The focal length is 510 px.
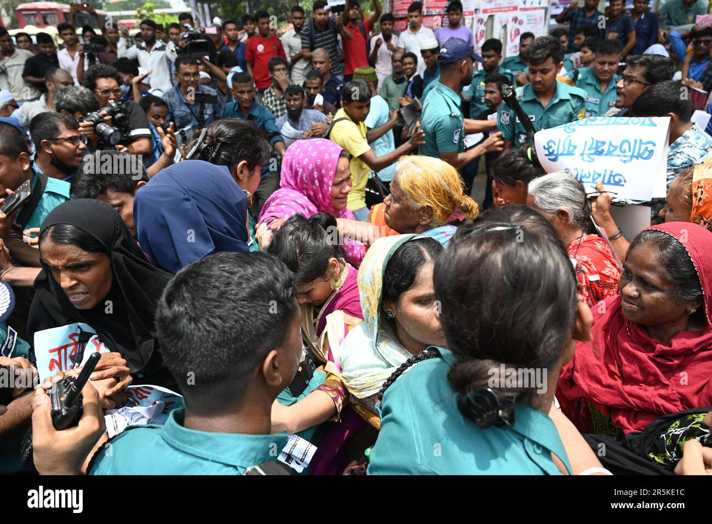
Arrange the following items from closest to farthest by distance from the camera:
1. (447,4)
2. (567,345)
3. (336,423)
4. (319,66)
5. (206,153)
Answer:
(567,345), (336,423), (206,153), (319,66), (447,4)

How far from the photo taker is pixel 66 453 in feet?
4.59

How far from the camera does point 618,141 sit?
9.45 ft

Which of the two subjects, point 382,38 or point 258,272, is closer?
point 258,272

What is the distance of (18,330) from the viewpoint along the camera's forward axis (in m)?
2.74

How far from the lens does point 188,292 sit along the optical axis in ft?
4.28

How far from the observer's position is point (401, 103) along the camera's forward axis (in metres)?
6.07

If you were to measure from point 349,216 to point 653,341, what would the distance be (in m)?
2.17

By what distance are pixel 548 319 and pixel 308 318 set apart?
136 cm

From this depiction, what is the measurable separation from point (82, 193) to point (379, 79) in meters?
6.92

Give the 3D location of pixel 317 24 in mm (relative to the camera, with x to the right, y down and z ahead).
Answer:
(-616, -3842, 8188)

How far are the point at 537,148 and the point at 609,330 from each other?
1.42 m

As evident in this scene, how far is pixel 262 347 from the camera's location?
1308mm

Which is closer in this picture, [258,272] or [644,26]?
[258,272]

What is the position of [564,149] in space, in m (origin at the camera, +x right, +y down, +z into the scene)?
(1.24, -0.67, 2.99)

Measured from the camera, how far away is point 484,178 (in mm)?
7559

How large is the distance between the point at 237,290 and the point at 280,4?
15058mm

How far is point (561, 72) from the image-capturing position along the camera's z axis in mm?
7188

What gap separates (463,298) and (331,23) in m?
8.23

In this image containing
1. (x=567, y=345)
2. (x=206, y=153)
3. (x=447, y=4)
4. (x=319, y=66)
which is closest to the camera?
(x=567, y=345)

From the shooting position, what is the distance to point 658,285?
1.84 m

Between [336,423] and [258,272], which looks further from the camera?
[336,423]
